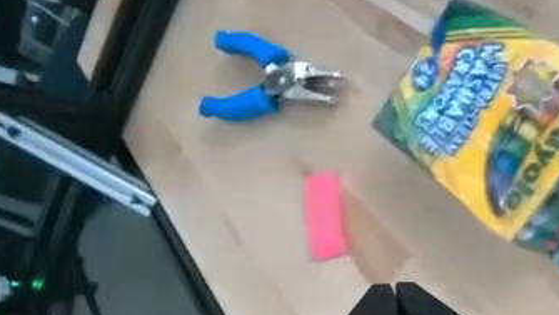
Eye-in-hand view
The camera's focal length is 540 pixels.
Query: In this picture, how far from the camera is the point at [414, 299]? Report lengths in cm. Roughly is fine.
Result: 9 centimetres
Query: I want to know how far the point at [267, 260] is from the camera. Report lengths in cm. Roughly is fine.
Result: 35 centimetres
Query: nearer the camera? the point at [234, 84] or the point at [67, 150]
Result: the point at [234, 84]
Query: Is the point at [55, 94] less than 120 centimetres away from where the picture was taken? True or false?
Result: true
